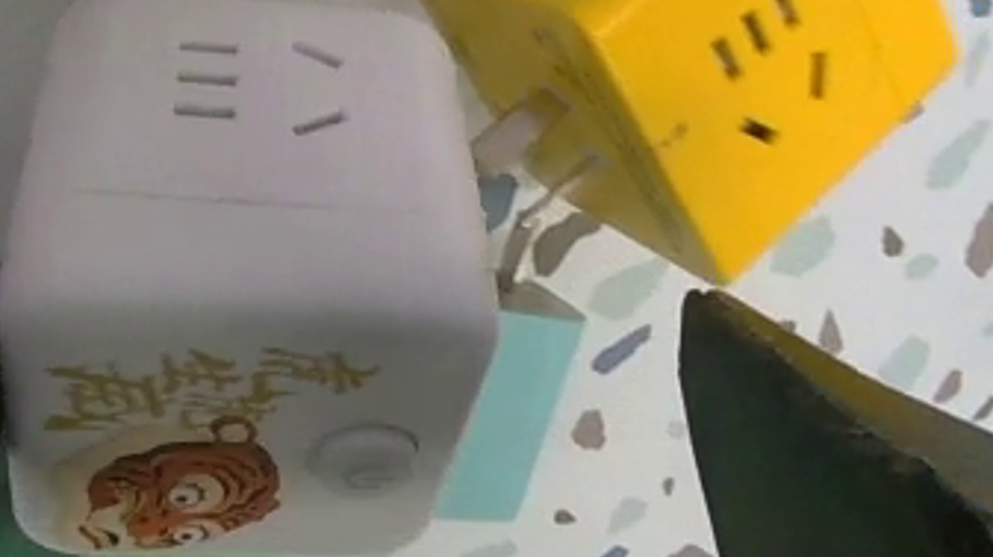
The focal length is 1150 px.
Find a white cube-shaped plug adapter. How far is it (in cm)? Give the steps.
Location: (246, 302)
Edge pixels: (1, 271), (487, 271)
Size in the image = 487 − 1 = 486 px
Real size ≈ 5.0 cm
Distance = focal length × real size ÷ size in the image = 1150 × 5.0 ÷ 486 = 11.8 cm
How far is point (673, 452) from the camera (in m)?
0.272
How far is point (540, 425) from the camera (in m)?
0.219
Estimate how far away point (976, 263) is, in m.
0.304
